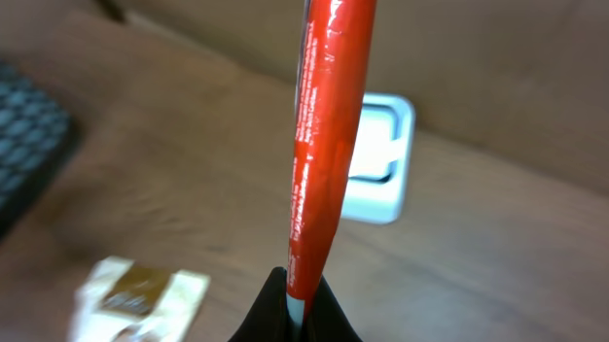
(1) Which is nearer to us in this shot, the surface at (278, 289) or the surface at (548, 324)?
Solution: surface at (278, 289)
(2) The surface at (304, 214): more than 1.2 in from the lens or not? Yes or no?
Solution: yes
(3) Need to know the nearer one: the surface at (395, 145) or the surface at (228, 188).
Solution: surface at (395, 145)
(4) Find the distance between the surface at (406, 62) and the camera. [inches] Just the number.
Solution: 13.4
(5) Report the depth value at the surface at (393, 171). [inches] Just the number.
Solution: 12.6
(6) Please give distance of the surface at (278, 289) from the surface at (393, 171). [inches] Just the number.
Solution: 10.3
